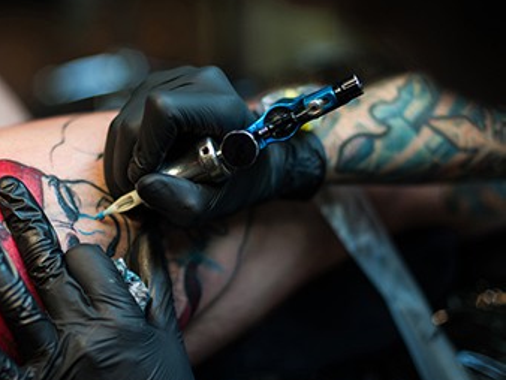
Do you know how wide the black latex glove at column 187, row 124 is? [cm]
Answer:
It measures about 9 centimeters.
